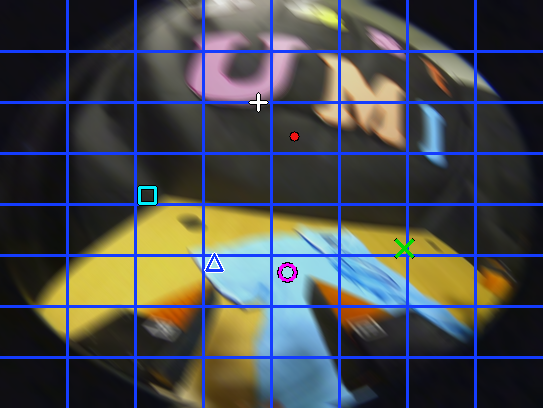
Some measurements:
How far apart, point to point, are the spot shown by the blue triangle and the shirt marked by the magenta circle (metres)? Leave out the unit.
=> 0.127
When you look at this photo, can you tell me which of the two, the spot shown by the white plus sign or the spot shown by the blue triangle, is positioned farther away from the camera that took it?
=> spot shown by the white plus sign
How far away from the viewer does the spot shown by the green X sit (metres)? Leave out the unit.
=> 0.417
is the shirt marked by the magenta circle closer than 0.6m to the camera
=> Yes.
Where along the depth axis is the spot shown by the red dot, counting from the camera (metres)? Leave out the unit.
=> 0.448
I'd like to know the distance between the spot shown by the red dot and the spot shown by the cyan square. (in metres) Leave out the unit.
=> 0.472
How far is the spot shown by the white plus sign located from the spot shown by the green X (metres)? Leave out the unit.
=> 0.622
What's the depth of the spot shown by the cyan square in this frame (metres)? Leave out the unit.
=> 0.463
